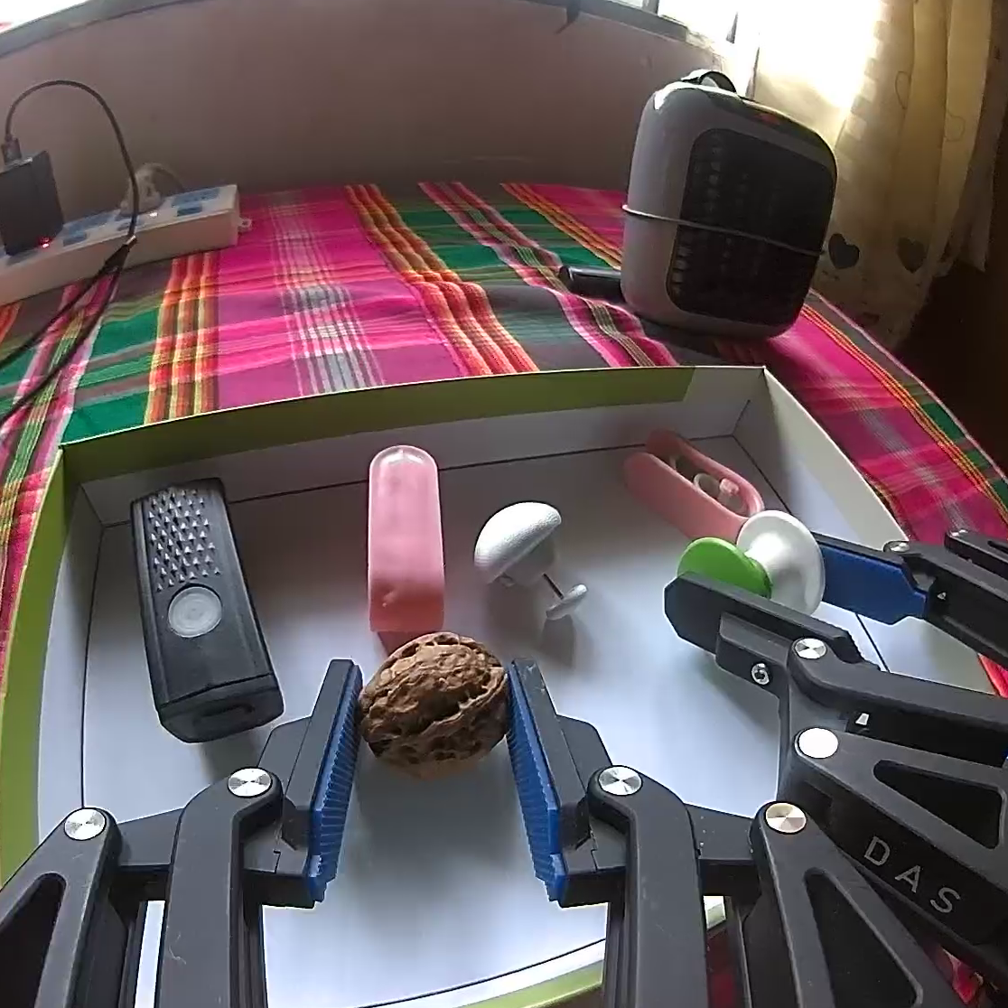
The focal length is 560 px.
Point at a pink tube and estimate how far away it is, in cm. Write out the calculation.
Pixel: (404, 508)
Edge pixels: (368, 541), (441, 541)
Apparent span = 441 - 368 = 73 px
Actual span: about 1.7 cm
Distance from the camera = focal length * actual span / apparent span = 560 * 1.7 / 73 = 13.0 cm
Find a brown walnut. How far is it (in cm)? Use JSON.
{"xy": [434, 708], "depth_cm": 10.2}
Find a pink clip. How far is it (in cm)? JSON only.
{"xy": [675, 480], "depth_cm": 15.8}
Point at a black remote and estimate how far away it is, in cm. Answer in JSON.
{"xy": [213, 684], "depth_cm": 10.3}
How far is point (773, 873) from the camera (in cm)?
5.3
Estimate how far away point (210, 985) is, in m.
0.040
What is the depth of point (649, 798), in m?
0.071
